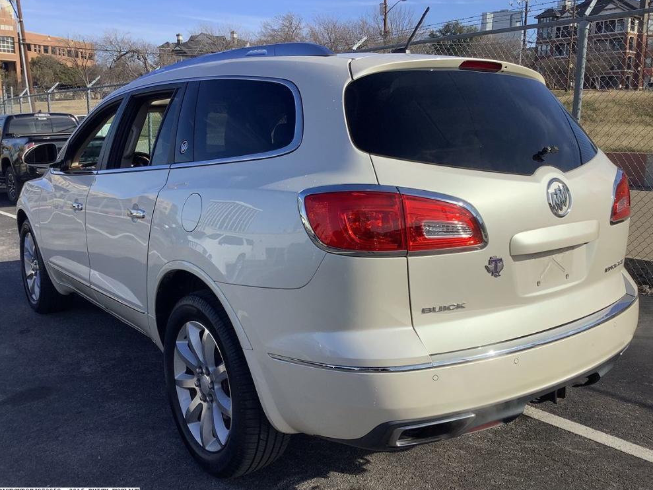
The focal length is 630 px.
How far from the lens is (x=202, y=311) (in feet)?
9.18

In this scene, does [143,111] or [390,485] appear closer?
[390,485]

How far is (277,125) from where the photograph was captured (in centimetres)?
272

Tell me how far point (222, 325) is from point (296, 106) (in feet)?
3.20

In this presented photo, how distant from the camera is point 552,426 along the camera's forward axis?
11.1 feet

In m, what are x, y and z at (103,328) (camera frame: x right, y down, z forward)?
(-1.80, 0.67, 5.11)

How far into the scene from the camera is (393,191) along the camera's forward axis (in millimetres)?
2234

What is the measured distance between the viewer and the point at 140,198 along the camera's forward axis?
337 centimetres

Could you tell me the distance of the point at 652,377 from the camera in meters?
3.97

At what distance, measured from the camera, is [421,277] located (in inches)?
87.7

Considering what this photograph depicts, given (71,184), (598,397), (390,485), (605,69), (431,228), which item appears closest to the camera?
(431,228)

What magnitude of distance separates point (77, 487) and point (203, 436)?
61 cm

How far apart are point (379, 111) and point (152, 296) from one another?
1.61 m

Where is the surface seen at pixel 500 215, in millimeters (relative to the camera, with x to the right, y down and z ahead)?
(643, -108, 2330)

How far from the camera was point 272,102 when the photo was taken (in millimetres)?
2812

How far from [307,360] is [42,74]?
241 feet

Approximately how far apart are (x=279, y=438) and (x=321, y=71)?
1.56m

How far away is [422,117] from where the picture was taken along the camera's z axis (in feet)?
8.14

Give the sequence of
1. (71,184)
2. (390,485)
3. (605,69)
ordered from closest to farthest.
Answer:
(390,485) → (71,184) → (605,69)

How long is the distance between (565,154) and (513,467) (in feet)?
4.81

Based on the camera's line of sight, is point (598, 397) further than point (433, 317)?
Yes

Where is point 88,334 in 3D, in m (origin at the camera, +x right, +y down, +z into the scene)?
(-1.87, 0.70, 4.97)

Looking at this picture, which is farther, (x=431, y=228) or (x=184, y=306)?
(x=184, y=306)
